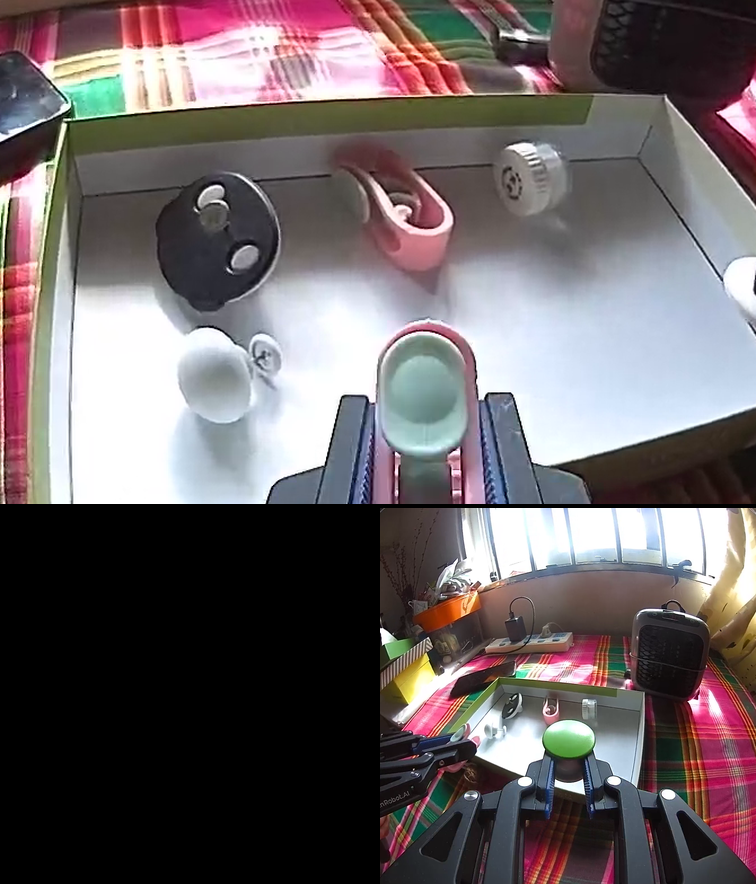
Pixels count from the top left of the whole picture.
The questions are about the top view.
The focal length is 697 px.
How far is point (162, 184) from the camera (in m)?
0.239
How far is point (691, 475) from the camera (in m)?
0.195
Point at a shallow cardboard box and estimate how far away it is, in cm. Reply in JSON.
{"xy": [53, 375], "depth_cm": 16.0}
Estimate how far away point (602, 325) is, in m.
0.233
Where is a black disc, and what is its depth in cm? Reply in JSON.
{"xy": [218, 241], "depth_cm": 20.8}
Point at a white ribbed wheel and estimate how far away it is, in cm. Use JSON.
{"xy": [528, 178], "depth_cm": 24.7}
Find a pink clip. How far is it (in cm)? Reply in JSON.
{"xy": [408, 211], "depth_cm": 23.2}
